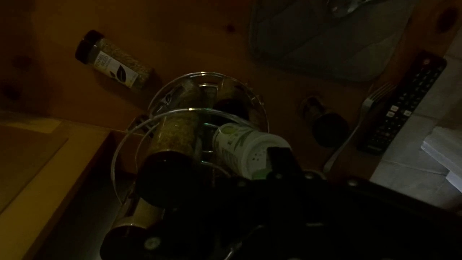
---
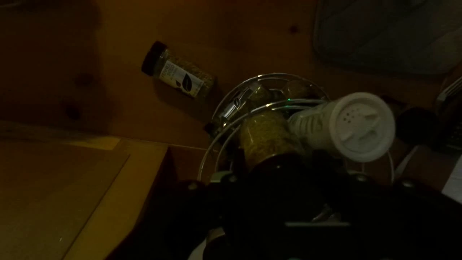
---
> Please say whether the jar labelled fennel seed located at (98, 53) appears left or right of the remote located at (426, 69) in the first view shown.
left
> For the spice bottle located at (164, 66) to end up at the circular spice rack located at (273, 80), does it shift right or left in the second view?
right
